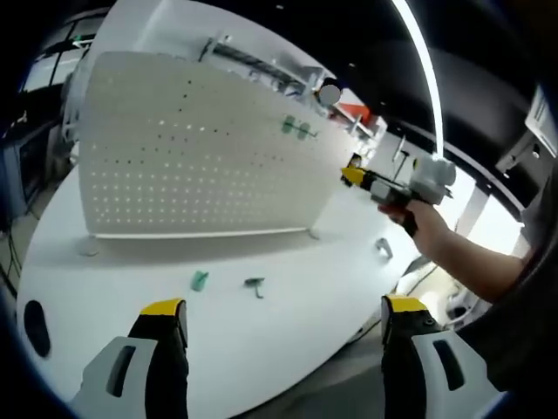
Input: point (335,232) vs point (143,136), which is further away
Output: point (335,232)
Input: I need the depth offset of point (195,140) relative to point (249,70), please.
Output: about -1.842 metres
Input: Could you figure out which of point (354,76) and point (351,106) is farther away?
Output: point (351,106)
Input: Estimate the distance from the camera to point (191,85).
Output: about 0.229 metres
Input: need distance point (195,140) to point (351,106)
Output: about 4.443 metres
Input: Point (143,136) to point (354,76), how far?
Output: about 3.808 metres
